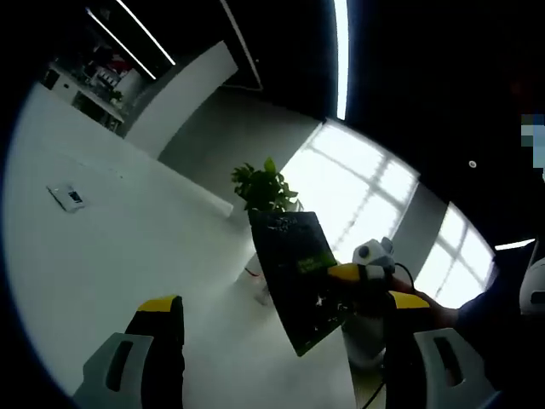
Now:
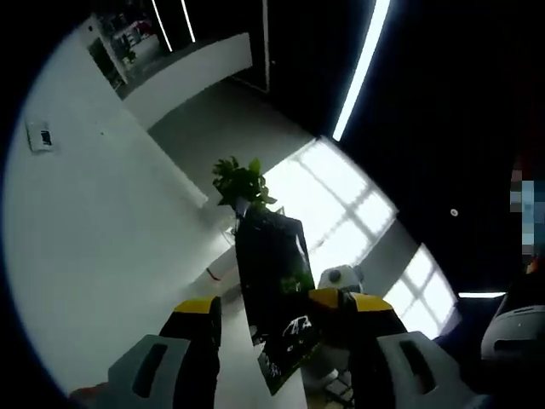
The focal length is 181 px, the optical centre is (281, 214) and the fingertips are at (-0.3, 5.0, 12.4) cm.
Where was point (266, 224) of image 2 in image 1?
[279, 222]
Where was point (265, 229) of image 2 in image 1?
[278, 227]
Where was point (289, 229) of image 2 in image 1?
[302, 222]
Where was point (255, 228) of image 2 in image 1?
[269, 228]
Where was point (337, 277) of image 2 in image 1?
[366, 252]
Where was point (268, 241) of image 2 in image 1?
[284, 236]
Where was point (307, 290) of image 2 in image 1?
[326, 268]
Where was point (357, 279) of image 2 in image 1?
[384, 251]
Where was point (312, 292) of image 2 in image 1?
[332, 269]
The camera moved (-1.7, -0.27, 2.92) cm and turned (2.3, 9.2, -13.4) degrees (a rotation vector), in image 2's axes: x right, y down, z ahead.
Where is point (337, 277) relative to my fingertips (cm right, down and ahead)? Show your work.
Match in image 1: (366, 252)
Lens distortion: too large to triangulate
Depth ≈ 28.5 cm
Right of the camera ≈ 9.6 cm
Down from the camera ≈ 10.7 cm
From the fingertips = (right, down, depth) − fingertips = (9.6, 10.7, 28.5) − (-0.3, 5.0, 12.4) = (9.9, 5.7, 16.1) cm
Between the fingers? no
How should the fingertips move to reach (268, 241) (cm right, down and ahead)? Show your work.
Match in image 1: (284, 236)
Lens distortion: too large to triangulate
Depth ≈ 15.2 cm
Right of the camera = (x − centre x) × depth / focal length = (268 − 281) × 15.2 / 181 = -1.1 cm
Down from the camera = (y − centre y) × depth / focal length = (241 − 214) × 15.2 / 181 = 2.3 cm
From the fingertips = (right, down, depth) − fingertips = (-1.1, 2.3, 15.2) − (-0.3, 5.0, 12.4) = (-0.8, -2.7, 2.8) cm
Between the fingers? no
